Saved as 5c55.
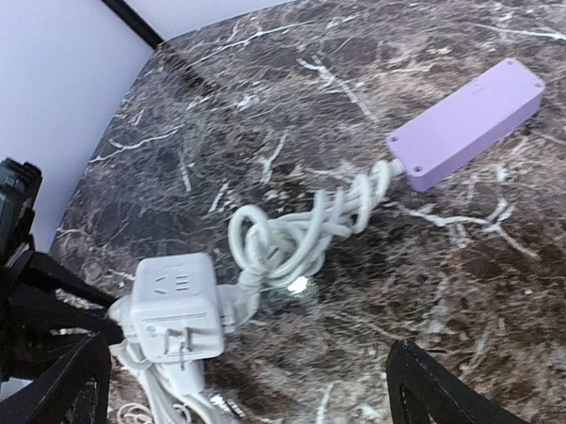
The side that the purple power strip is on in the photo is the right.
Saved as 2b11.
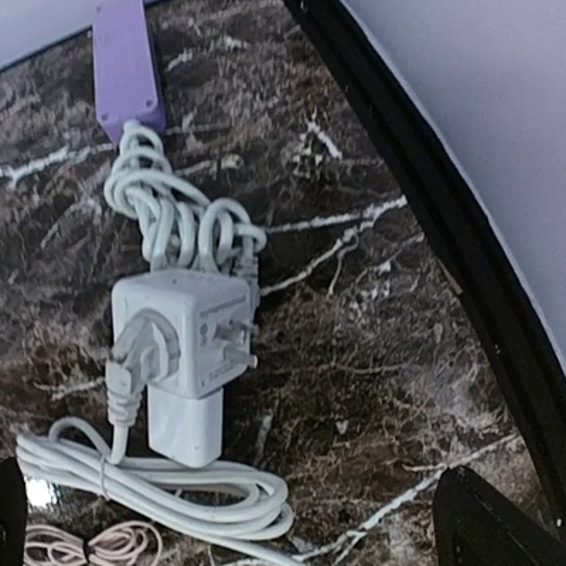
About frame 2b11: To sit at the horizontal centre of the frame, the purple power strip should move right.
